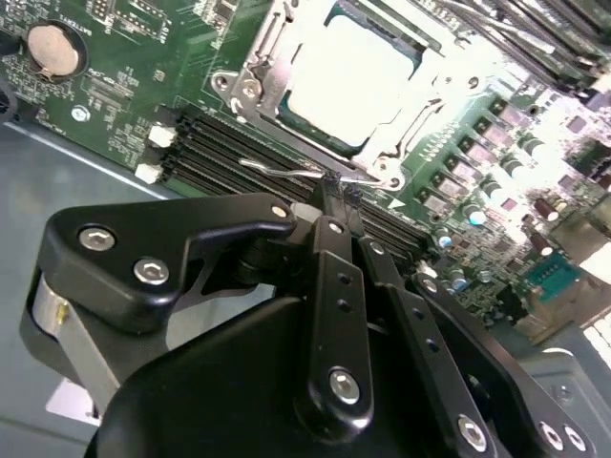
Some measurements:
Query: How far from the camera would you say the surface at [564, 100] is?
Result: 16.5 cm.
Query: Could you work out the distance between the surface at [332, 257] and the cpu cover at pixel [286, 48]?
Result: 9.7 cm.
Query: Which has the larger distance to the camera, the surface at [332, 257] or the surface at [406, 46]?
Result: The surface at [406, 46].
